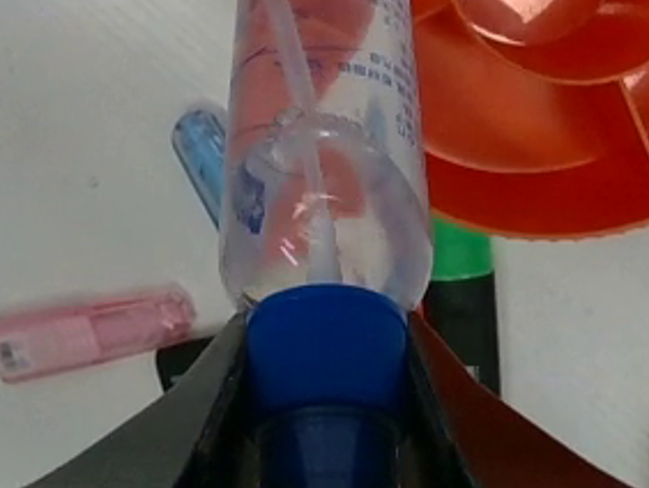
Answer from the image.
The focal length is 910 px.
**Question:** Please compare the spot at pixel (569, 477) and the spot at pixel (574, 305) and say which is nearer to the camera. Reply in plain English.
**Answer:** The closer one is the spot at pixel (569, 477).

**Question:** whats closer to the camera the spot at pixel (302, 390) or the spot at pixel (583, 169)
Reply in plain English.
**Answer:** Should be the spot at pixel (302, 390).

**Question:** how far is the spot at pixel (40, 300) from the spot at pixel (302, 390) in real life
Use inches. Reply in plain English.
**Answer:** approx 11.0 inches

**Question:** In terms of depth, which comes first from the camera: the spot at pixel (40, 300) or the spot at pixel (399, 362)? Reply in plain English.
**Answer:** I'd say the spot at pixel (399, 362).

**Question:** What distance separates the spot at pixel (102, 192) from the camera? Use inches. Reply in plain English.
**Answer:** It's about 13.9 inches away.

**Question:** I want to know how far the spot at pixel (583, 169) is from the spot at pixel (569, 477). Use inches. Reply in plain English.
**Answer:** Roughly 7.5 inches in a straight line.

